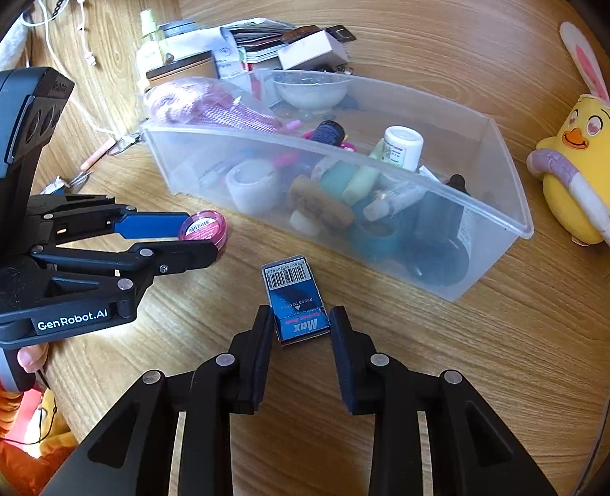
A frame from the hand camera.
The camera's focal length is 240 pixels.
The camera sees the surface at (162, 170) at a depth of 7.2 inches.
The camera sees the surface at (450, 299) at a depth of 5.1 inches.
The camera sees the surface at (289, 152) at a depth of 4.3 inches.
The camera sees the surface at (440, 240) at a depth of 4.0 inches.
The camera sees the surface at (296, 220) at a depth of 6.0 inches.
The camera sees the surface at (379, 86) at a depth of 7.3 inches.
